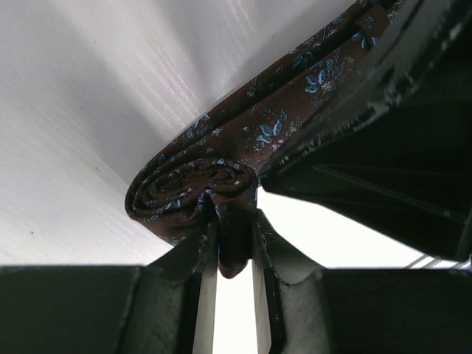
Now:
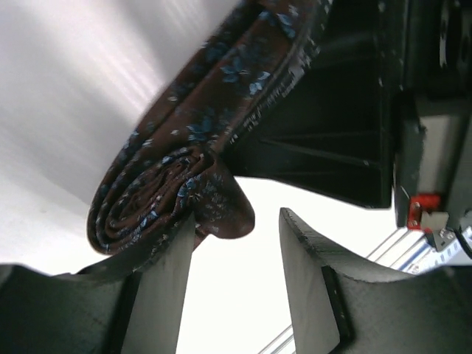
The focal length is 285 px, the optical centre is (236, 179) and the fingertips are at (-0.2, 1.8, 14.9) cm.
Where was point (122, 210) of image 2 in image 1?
[167, 182]
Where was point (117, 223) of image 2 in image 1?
[155, 192]
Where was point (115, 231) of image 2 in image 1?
[147, 199]
